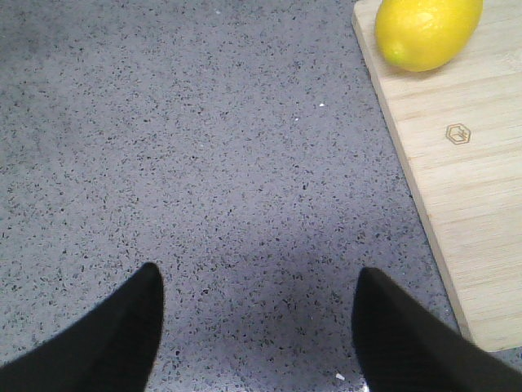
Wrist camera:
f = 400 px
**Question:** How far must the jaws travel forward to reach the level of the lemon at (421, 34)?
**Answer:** 7.2 in

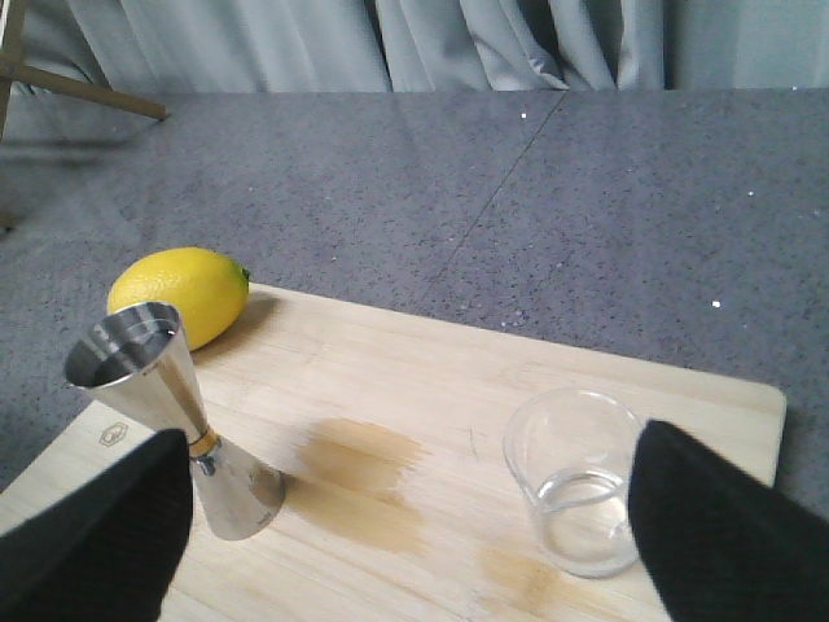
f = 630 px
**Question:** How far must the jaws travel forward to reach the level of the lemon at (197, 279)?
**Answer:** 10.5 in

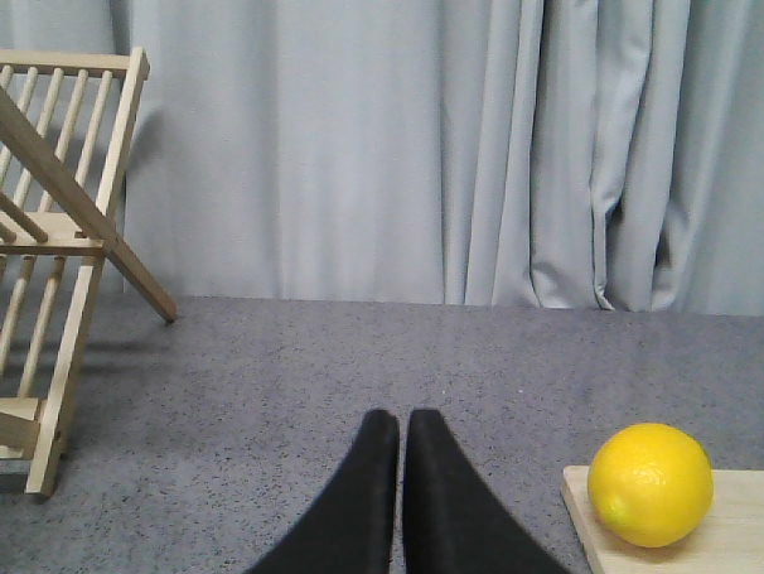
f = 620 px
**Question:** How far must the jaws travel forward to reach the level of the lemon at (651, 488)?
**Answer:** 7.4 in

